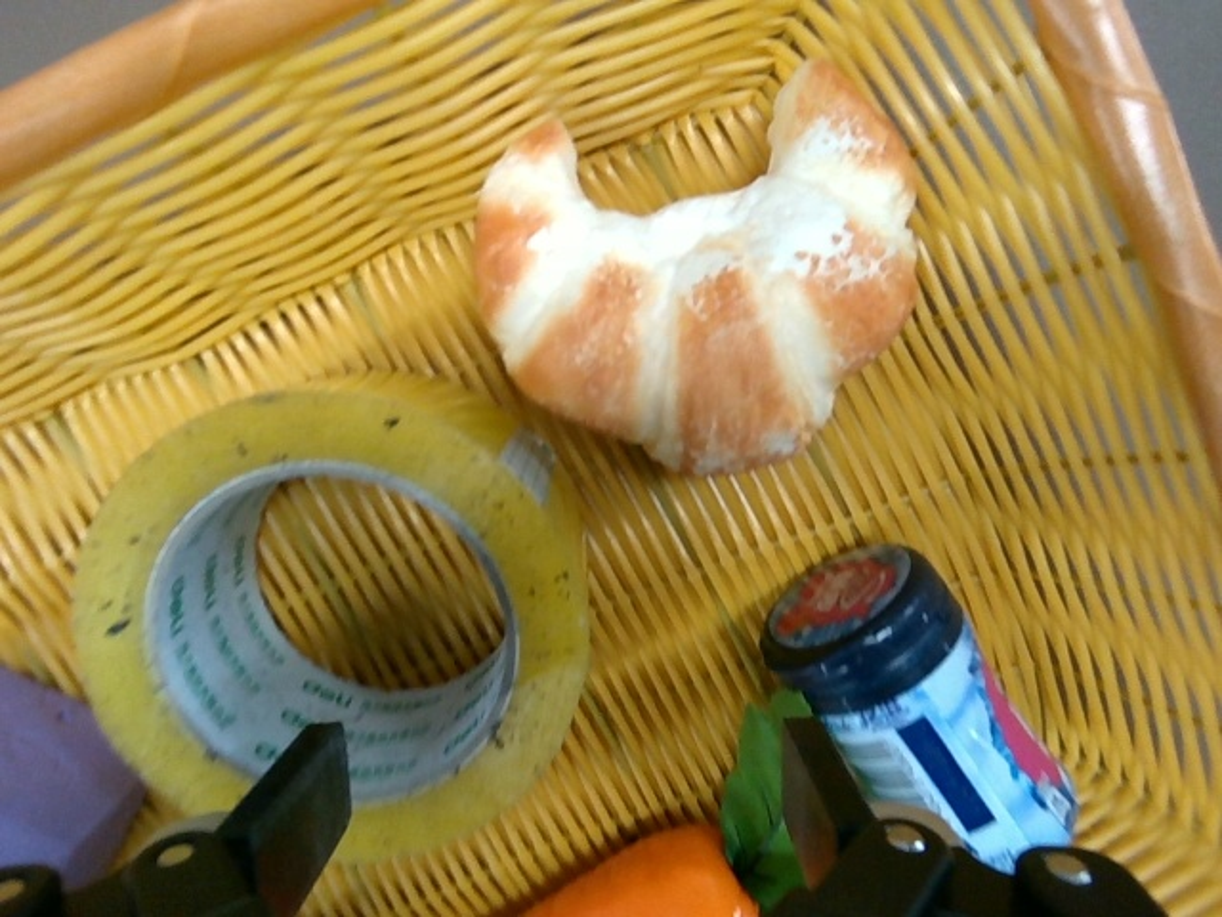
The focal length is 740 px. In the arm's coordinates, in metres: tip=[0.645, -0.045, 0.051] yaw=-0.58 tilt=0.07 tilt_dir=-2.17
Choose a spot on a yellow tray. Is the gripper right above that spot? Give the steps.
Yellow tray: at (239, 182)
Going straight down, the gripper lands at: (567, 718)
Offset right in the picture ≈ -0.064 m
Offset up in the picture ≈ 0.118 m
Picture right, in the arm's axes = (cos(yaw), sin(yaw)) = (cos(-0.58), sin(-0.58)) = (0.836, -0.548)
Picture up, in the arm's axes = (-sin(yaw), cos(yaw)) = (0.548, 0.836)
Move = offset right * picture right + offset up * picture up = -0.064 * (0.836, -0.548) + 0.118 * (0.548, 0.836) = (0.011, 0.134) m
Target = tip + move = (0.645, -0.045) + (0.011, 0.134) = (0.656, 0.089) m
Distance to move = sqrt(0.011^2 + 0.134^2) = 0.134 m
Lined up (within 0.02 m)? 0.134 >= 0.02, so no
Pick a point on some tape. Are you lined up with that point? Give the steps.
Tape: at (197, 686)
Going straight down, the gripper lands at: (567, 718)
Offset right in the picture ≈ -0.088 m
Offset up in the picture ≈ 0.005 m
Picture right, in the arm's axes = (cos(yaw), sin(yaw)) = (cos(-0.58), sin(-0.58)) = (0.836, -0.548)
Picture up, in the arm's axes = (-sin(yaw), cos(yaw)) = (0.548, 0.836)
Move = offset right * picture right + offset up * picture up = -0.088 * (0.836, -0.548) + 0.005 * (0.548, 0.836) = (-0.071, 0.052) m
Target = tip + move = (0.645, -0.045) + (-0.071, 0.052) = (0.574, 0.007) m
Distance to move = sqrt((-0.071)^2 + 0.052^2) = 0.088 m
Lined up (within 0.02 m)? 0.088 >= 0.02, so no
